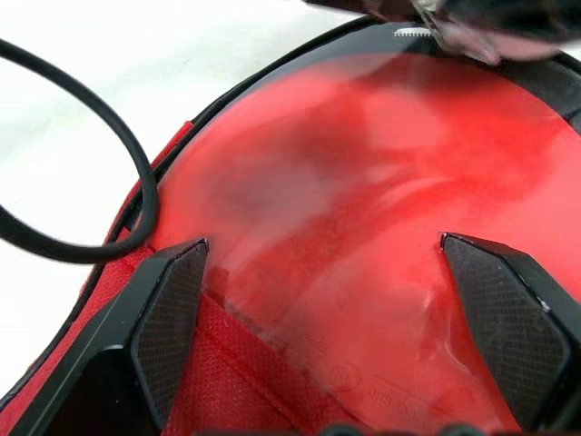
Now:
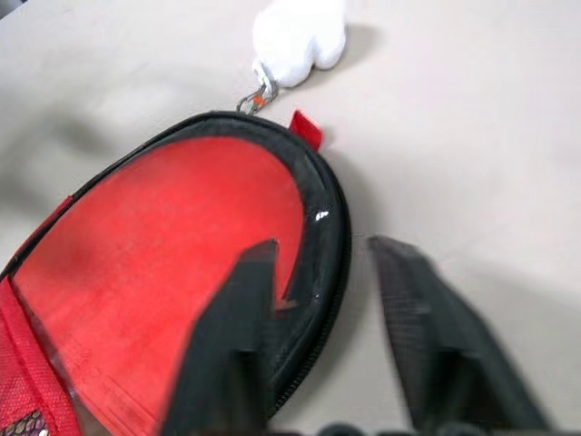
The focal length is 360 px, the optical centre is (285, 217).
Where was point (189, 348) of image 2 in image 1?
on the gripper
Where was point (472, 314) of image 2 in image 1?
on the gripper
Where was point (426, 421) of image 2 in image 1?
on the gripper
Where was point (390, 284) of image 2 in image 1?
on the gripper
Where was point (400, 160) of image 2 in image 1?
out of view
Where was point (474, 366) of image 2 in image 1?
on the gripper
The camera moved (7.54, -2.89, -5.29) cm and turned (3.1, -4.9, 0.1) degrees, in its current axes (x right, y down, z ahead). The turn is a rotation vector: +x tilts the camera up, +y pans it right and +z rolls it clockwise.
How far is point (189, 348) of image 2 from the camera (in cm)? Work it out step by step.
Match in image 1: it moves with the camera, so can't triangulate
Depth ≈ 6.2 cm
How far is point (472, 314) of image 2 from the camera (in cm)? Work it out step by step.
Match in image 1: it moves with the camera, so can't triangulate
Depth ≈ 7.1 cm
